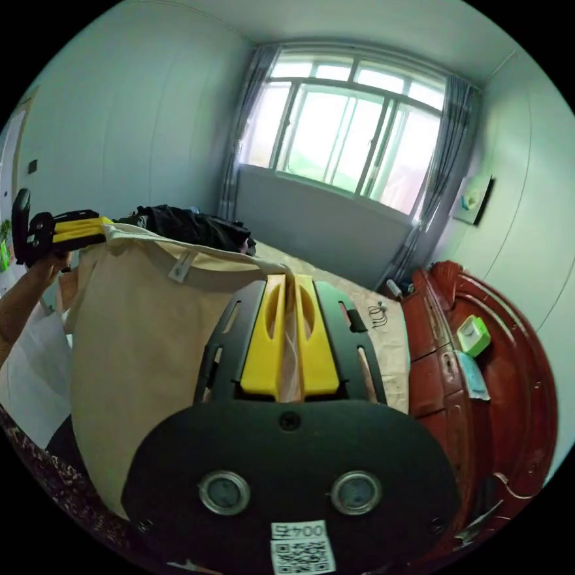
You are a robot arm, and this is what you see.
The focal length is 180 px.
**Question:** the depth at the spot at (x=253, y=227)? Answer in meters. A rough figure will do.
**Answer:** approximately 2.38 meters

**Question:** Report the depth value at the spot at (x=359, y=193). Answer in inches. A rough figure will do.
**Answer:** approximately 69 inches

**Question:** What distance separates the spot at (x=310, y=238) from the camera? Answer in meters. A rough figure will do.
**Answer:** approximately 2.12 meters

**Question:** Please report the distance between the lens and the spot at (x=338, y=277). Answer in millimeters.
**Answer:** approximately 1506 millimeters

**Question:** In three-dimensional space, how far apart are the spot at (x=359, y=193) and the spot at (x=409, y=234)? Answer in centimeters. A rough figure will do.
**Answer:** approximately 70 centimeters

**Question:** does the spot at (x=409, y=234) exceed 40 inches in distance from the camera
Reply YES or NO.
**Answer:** YES

